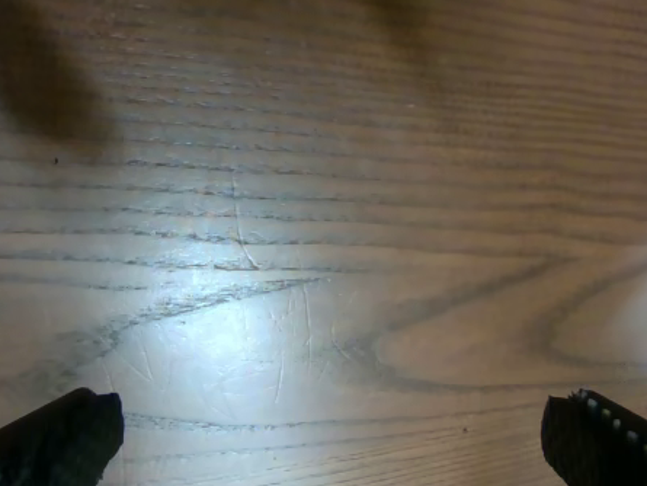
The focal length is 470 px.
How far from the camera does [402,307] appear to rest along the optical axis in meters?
0.188

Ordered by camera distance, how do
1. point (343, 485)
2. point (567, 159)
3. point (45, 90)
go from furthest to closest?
point (343, 485), point (567, 159), point (45, 90)

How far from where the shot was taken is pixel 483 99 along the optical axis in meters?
0.158

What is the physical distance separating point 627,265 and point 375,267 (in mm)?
131

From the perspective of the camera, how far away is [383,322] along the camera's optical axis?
0.621ft

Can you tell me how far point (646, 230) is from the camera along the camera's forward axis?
21.1cm

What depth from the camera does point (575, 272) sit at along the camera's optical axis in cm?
21.0

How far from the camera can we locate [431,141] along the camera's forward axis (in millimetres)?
159

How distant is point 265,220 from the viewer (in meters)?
0.155

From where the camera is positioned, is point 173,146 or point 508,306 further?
point 508,306

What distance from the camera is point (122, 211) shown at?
0.141 meters

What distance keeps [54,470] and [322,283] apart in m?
0.104

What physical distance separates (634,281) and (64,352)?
0.247 m

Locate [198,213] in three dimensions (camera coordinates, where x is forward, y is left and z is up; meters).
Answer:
(0.148, 0.039, 0.009)

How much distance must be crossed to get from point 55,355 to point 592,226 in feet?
0.697

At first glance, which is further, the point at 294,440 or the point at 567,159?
the point at 294,440

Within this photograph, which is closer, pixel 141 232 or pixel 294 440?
pixel 141 232

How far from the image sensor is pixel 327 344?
186 millimetres

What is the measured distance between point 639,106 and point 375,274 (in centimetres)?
12.1

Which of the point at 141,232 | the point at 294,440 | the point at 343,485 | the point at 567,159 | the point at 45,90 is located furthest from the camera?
the point at 343,485

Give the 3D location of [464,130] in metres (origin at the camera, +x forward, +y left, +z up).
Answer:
(0.161, -0.048, 0.039)

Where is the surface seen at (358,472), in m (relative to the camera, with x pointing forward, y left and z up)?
(0.227, -0.017, -0.112)

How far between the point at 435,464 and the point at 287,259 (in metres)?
0.154
